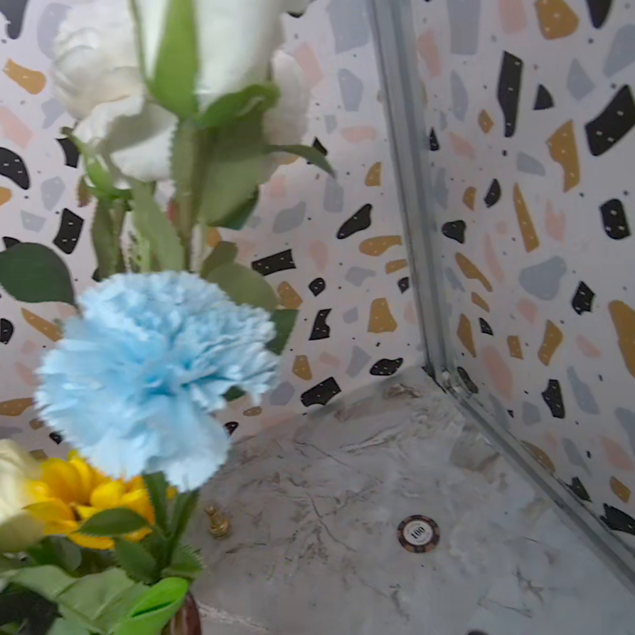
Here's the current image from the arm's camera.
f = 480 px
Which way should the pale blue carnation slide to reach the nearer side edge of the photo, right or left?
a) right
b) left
b)
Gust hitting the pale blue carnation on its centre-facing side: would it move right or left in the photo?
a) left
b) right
a)
